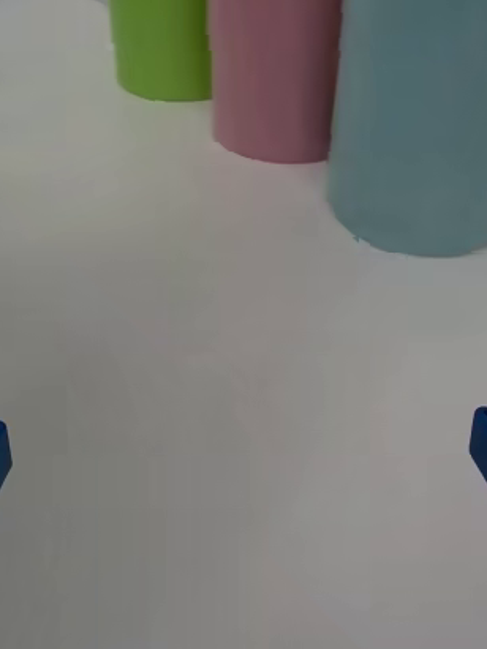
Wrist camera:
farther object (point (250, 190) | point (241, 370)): point (250, 190)
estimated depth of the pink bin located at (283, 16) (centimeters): 47.7
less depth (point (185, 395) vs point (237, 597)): point (237, 597)
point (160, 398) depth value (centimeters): 36.5
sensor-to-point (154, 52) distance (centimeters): 63.3
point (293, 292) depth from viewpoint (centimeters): 43.5
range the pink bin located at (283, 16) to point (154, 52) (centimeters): 20.6
